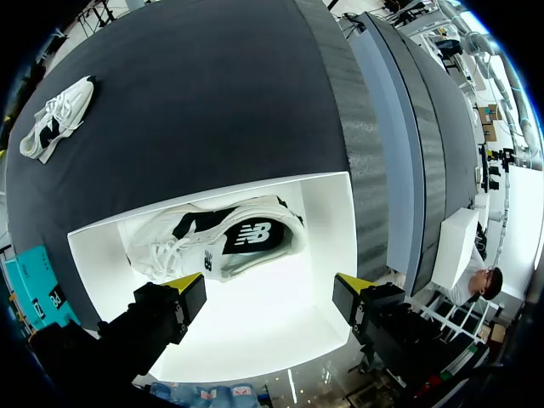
Q1. Based on this photo, what's the distance between pixel column 224, row 130 and pixel column 390, row 100 (centimeters)? Format: JSON
A1. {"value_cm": 63}

Q2. Roughly how much farther back than pixel column 224, row 130 is pixel column 390, row 100 (centimeters)? Format: JSON
A2. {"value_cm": 19}

Q3. How far does the camera sit from pixel column 354, row 200 (centimeters)? Format: JSON
A3. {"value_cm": 36}

Q4. how far away is pixel column 346, row 237 from the camera in this shot
Use centimeters. Format: JSON
A4. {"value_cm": 22}

Q5. What's the z-distance of pixel column 314, row 158 from the camera (centimeters)? Format: JSON
A5. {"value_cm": 33}

Q6. Looking at this photo, what's the depth of pixel column 316, row 92 (centimeters)? Format: JSON
A6. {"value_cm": 31}

Q7. Where along the depth axis is pixel column 249, row 121, counting from the camera (centimeters)? Format: JSON
A7. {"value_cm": 29}

